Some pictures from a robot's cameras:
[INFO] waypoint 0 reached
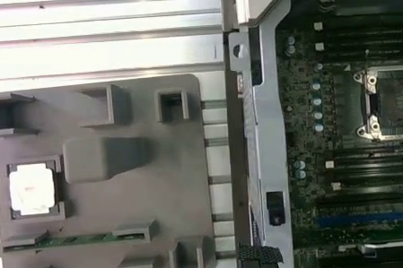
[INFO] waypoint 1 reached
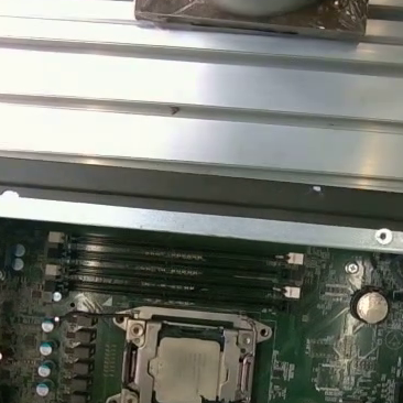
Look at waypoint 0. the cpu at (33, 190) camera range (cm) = 34.8
